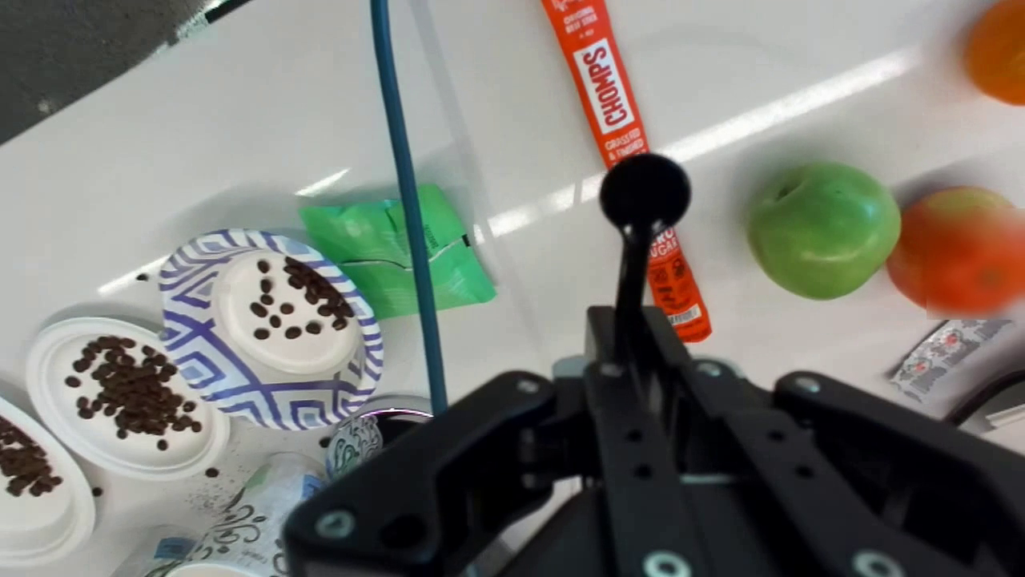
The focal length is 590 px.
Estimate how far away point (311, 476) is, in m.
0.456
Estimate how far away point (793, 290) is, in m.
0.321
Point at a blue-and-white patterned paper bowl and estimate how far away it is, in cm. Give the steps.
Position in the image: (293, 383)
Edge pixels: (164, 329), (379, 329)
Size in pixels = 379 - 164 = 215 px
Physical size ~ 14.1 cm
Distance from the camera = focal length * physical size / size in pixels = 590 * 14.1 / 215 = 38.7 cm
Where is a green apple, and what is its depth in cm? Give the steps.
Position in the image: (823, 225)
Edge pixels: (775, 180), (870, 275)
Size in pixels = sqrt((870 - 775)**2 + (275 - 180)**2) = 134 px
Physical size ~ 6.9 cm
Distance from the camera = focal length * physical size / size in pixels = 590 * 6.9 / 134 = 30.4 cm
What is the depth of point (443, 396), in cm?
29.5
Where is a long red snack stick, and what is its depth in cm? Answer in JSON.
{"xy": [610, 101], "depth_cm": 31.6}
